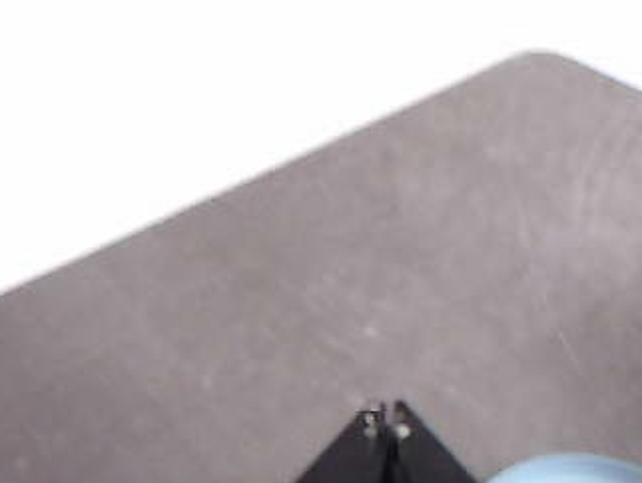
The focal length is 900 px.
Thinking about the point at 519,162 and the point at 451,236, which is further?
the point at 519,162

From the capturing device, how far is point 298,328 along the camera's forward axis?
820mm

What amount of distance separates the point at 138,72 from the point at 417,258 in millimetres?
318

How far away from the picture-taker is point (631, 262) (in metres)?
0.864

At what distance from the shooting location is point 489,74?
45.78 inches

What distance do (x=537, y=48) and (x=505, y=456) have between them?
0.682m

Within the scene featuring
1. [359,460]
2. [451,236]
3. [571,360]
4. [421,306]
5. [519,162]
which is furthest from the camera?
[519,162]

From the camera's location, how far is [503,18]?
1.137m

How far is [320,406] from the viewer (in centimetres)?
75.0

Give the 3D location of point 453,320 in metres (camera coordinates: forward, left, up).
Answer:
(0.818, -0.121, -0.072)

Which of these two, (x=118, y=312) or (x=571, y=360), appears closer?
(x=571, y=360)

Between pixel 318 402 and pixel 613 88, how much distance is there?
2.026ft

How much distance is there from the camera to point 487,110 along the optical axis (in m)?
1.096

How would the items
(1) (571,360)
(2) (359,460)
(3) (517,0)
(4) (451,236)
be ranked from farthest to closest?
(3) (517,0), (4) (451,236), (1) (571,360), (2) (359,460)

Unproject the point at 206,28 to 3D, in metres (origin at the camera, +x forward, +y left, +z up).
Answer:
(0.887, 0.110, 0.205)

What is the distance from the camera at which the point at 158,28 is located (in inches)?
33.74

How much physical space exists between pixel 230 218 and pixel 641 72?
784 millimetres

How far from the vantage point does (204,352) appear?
0.804 m

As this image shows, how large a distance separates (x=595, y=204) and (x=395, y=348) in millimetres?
299

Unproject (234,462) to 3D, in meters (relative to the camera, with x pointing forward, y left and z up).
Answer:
(0.711, 0.067, -0.172)

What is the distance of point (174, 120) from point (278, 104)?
126 mm

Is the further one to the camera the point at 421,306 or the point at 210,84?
the point at 210,84

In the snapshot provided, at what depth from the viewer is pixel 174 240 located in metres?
0.928
